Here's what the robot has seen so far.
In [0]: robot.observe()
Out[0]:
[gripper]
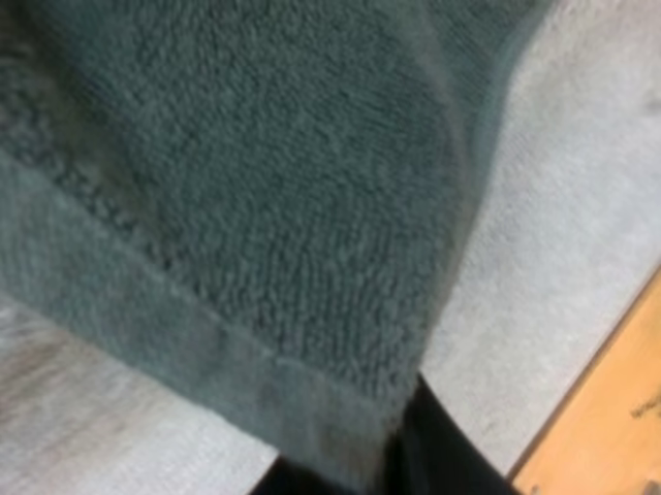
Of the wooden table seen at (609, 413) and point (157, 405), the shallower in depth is point (157, 405).
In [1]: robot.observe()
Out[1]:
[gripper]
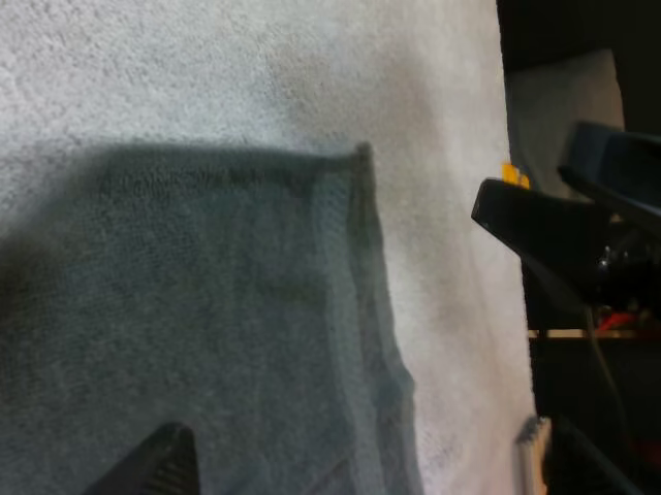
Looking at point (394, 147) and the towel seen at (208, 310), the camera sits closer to the towel seen at (208, 310).
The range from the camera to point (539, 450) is 0.603 m.
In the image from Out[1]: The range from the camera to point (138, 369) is 0.212 m.
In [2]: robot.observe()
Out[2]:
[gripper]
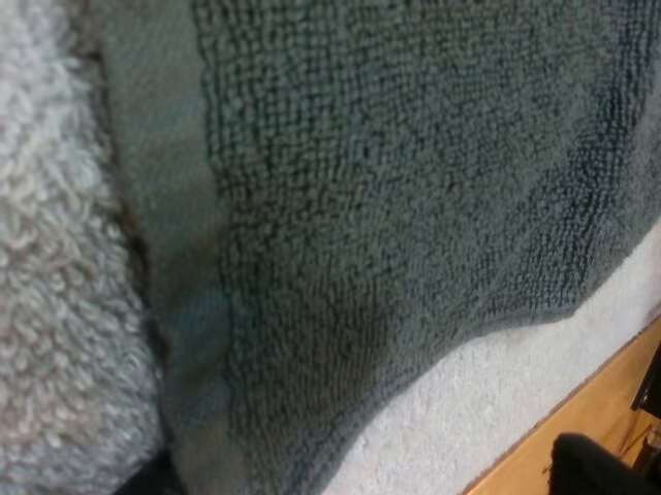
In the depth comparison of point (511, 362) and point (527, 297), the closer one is point (527, 297).
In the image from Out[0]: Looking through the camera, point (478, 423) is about 0.240 m away.
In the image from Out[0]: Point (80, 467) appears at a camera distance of 0.155 m.
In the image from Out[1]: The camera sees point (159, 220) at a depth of 0.225 m.
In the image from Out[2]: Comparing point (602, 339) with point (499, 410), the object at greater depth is point (602, 339).
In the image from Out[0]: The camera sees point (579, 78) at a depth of 0.246 m.
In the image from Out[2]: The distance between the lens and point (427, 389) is 0.169 m.
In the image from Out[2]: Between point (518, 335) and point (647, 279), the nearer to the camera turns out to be point (518, 335).
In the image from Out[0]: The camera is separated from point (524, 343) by 0.250 m.
